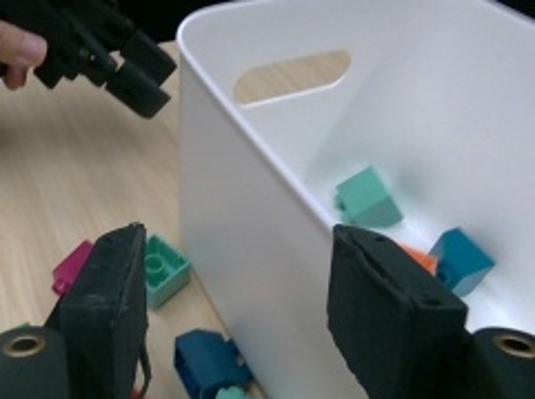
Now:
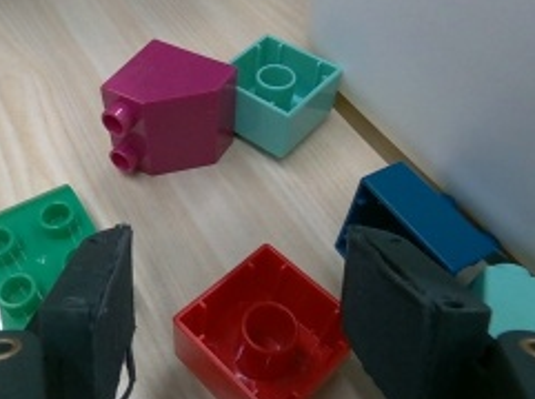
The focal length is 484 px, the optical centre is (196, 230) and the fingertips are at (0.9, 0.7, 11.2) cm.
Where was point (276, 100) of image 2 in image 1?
[150, 279]
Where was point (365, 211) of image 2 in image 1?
[177, 358]
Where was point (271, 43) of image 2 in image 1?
[155, 240]
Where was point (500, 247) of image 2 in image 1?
[250, 375]
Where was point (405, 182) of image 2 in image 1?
[198, 342]
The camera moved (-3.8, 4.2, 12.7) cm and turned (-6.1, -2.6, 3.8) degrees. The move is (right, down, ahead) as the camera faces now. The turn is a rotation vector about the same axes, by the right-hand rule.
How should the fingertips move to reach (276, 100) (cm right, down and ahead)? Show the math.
Match in image 1: (150, 279)
Lens distortion: small
With the camera's turn undone = (150, 279) rotated by (6.1, 2.6, -3.8) degrees = (174, 229)
Disparity in y = 229 − 100 = 129 px
Pixels from centre = 229 − 230 = -1 px
Depth = (focal length × move down − pixels from centre × move ahead) ÷ disparity = (484 × 4.2 − (-1) × 12.7) ÷ 129 = (2032.8 − (-12.7)) ÷ 129 = 2045.5 ÷ 129 = 15.9 cm
Right of the camera = (x − centre x) × depth ÷ focal length = (276 − 196) × 15.9 ÷ 484 = 2.6 cm
Down from the camera = (y − centre y) × depth ÷ focal length = (100 − 230) × 15.9 ÷ 484 = -4.3 cm
Offset = (right, down, depth) − fingertips = (2.6, -4.3, 15.9) − (0.9, 0.7, 11.2) = (1.7, -5.0, 4.7) cm
Between the fingers? no
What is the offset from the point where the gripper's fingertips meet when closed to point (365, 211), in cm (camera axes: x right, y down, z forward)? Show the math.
Match in image 1: (177, 358)
Lens distortion: small
With the camera's turn undone = (177, 358) rotated by (6.1, 2.6, -3.8) degrees = (206, 304)
Disparity in x = 206 − 365 = -159 px
Pixels from centre = 206 − 196 = 10 px
Depth = (focal length × move right − pixels from centre × move ahead) ÷ disparity = (484 × (-3.8) − 10 × 12.7) ÷ (-159) = (-1839.2 − 127) ÷ (-159) = -1966.2 ÷ (-159) = 12.4 cm
Right of the camera = (x − centre x) × depth ÷ focal length = (365 − 196) × 12.4 ÷ 484 = 4.3 cm
Down from the camera = (y − centre y) × depth ÷ focal length = (211 − 230) × 12.4 ÷ 484 = -0.5 cm
Offset = (right, down, depth) − fingertips = (4.3, -0.5, 12.4) − (0.9, 0.7, 11.2) = (3.4, -1.2, 1.2) cm
Between the fingers? maybe
